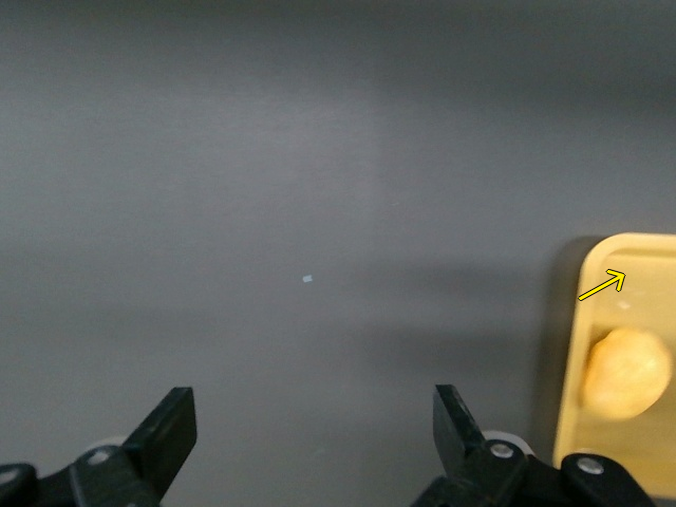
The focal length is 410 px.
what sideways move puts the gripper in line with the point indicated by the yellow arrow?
11.3 in right
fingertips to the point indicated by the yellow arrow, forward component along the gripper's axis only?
9.5 in
